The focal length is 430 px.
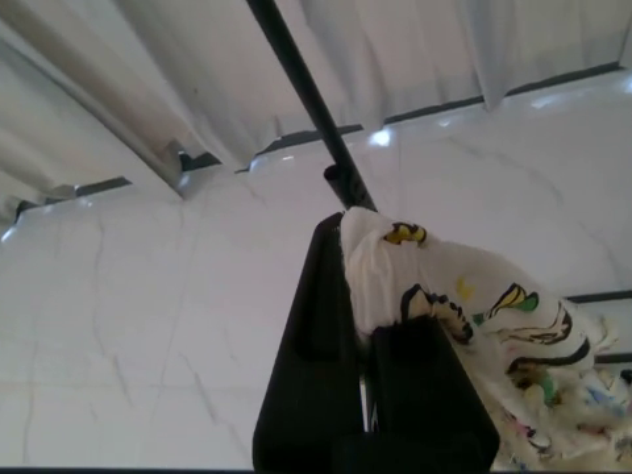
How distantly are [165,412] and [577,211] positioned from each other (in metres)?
1.322

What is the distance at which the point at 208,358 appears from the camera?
1.352 m

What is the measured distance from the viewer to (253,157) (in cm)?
170.2

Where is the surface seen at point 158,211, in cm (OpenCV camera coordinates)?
(-66.2, -10.8, 179.3)

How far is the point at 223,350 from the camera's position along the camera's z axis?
1.346 metres

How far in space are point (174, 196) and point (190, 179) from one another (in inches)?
4.08

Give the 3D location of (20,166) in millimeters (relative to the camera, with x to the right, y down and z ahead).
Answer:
(-1310, -313, 1868)

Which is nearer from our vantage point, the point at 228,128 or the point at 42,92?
the point at 42,92

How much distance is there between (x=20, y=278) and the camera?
195.2cm

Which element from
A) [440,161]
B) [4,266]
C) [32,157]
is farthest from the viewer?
[4,266]

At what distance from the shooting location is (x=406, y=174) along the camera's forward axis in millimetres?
1397

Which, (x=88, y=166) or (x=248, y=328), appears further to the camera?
(x=88, y=166)

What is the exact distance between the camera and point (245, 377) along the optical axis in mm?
1269

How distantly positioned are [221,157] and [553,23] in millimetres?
1149

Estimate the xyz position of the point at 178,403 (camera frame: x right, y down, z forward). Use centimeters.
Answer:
(-42.6, 51.7, 131.5)

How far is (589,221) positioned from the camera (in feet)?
3.604

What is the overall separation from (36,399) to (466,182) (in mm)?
1698

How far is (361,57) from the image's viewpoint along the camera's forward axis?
4.302 ft

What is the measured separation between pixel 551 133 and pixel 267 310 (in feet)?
3.299

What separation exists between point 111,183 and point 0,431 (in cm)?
107.3

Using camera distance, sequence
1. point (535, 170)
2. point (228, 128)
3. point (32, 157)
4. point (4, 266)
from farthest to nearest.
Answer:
point (4, 266), point (32, 157), point (228, 128), point (535, 170)

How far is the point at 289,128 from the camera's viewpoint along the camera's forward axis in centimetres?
162.7

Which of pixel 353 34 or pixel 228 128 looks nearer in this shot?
pixel 353 34
